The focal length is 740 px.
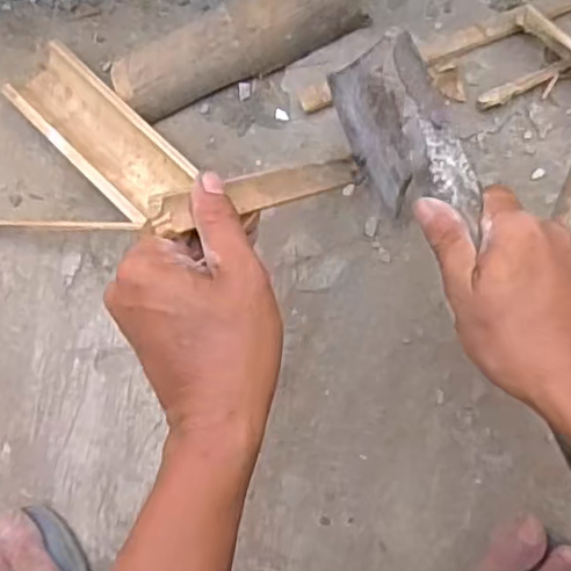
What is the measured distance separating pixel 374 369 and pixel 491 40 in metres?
0.260

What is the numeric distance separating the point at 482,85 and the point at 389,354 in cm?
21.4

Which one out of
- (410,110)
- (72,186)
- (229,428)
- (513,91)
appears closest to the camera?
(229,428)

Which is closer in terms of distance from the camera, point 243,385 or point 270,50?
point 243,385

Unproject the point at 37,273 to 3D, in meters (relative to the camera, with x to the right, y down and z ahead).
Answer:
(-0.205, -0.010, 0.614)

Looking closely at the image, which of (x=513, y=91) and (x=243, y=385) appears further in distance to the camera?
(x=513, y=91)

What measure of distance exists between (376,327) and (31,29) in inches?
15.13

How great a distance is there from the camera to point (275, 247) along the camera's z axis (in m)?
0.566

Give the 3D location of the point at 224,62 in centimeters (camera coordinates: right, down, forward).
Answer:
(-4.7, -17.3, 57.1)

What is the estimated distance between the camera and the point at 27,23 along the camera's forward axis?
0.626 metres

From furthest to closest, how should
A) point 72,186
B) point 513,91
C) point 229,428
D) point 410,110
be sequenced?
point 72,186, point 513,91, point 410,110, point 229,428

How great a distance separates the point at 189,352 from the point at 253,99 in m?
0.295

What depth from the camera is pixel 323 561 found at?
0.554 m

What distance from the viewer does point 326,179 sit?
0.498 meters

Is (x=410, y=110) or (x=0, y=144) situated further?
(x=0, y=144)

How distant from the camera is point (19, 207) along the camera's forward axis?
62.2cm

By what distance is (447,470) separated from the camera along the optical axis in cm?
55.1

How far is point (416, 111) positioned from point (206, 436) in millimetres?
217

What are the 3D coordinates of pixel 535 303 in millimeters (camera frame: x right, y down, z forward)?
(129, 9, 384)

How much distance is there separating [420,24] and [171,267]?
326mm

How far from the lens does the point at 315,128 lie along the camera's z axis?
0.571 metres

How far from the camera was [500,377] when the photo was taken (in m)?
0.393

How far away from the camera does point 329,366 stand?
1.838 ft
